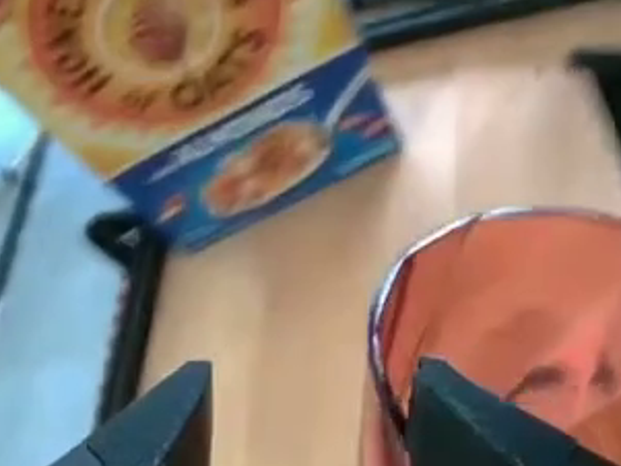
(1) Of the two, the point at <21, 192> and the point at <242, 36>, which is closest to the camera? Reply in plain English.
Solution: It's the point at <242, 36>.
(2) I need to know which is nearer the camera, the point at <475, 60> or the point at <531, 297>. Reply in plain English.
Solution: The point at <531, 297>, I think.
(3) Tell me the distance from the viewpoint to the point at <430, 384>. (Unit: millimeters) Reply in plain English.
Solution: The depth is 95 mm.
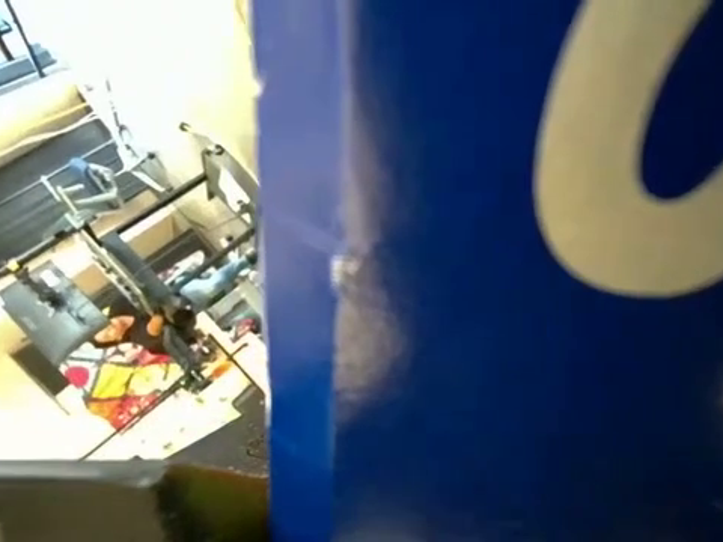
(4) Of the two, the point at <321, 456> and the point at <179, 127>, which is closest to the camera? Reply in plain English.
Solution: It's the point at <321, 456>.
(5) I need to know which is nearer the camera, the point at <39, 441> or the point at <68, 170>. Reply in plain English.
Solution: The point at <39, 441>, I think.
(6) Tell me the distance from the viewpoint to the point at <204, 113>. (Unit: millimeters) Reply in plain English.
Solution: The depth is 2936 mm.
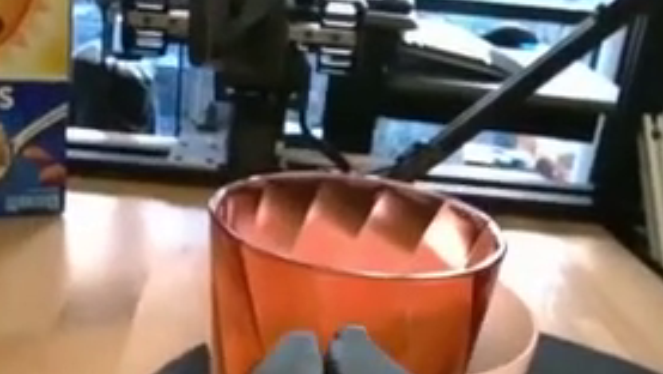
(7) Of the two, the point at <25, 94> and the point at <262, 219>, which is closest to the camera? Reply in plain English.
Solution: It's the point at <262, 219>.
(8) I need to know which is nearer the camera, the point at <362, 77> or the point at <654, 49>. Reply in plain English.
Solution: The point at <654, 49>, I think.
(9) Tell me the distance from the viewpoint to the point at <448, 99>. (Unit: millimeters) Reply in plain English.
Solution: The depth is 1078 mm.
